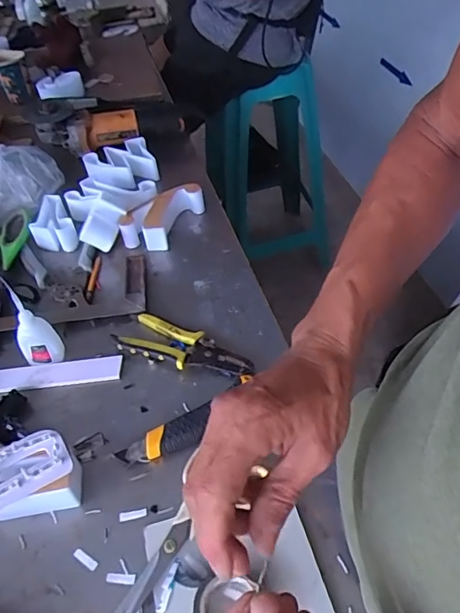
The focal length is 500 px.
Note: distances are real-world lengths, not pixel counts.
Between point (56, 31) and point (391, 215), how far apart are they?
1044mm

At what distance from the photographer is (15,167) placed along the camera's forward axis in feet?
2.541

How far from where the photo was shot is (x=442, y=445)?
256 mm

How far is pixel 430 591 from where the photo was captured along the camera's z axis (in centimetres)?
25.5

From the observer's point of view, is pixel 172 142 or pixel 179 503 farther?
pixel 172 142

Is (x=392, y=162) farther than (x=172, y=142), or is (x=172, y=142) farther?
(x=172, y=142)

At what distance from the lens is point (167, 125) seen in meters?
0.953

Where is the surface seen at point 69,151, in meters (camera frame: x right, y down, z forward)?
(-0.286, -0.277, 0.888)

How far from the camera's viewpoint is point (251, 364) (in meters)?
0.575

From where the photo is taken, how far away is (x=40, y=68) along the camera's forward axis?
1057 mm

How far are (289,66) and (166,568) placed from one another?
1.161 m

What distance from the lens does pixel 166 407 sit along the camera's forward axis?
556mm

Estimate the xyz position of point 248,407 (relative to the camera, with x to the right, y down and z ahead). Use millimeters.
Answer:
(10, 55, 276)

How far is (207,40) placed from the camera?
44.72 inches

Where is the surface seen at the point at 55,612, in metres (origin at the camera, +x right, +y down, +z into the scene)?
(-0.147, 0.258, 0.437)

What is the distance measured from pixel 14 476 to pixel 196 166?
75.0 cm

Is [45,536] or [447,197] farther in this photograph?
[45,536]

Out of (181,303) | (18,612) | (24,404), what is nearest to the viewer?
(18,612)

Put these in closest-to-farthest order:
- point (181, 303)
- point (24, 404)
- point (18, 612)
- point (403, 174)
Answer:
point (403, 174)
point (18, 612)
point (24, 404)
point (181, 303)

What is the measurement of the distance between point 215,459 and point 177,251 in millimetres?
492

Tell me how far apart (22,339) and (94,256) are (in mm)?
181

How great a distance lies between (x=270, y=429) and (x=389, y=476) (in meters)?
0.079

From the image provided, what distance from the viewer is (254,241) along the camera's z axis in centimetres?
174.7
